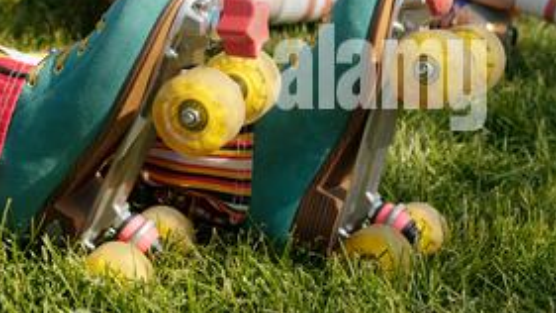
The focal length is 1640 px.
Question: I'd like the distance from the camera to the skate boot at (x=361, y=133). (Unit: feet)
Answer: 4.6

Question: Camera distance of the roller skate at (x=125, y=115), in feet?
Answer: 4.5

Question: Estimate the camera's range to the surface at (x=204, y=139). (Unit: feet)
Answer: 4.3

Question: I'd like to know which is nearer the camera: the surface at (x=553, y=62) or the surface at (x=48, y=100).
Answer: surface at (x=48, y=100)

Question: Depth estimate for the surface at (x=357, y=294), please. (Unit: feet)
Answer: 4.5

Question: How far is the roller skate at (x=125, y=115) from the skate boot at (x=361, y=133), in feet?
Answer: 0.7

